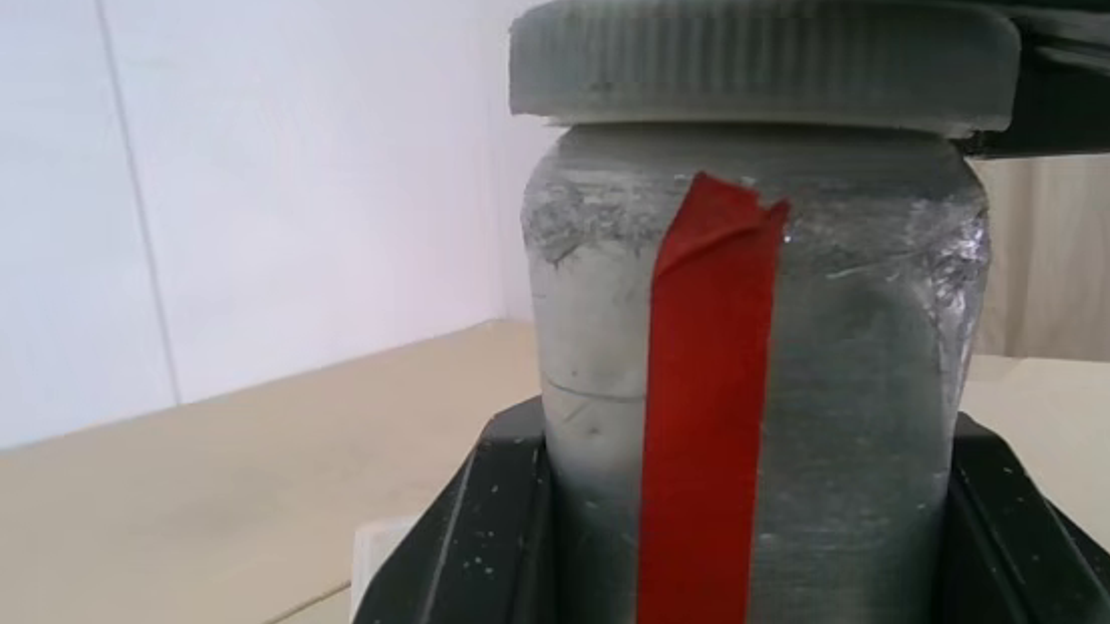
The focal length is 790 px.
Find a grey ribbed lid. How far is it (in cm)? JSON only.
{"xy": [703, 51], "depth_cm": 6.0}
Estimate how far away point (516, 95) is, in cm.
6.7
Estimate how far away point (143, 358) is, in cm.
65.4
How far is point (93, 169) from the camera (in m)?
0.614
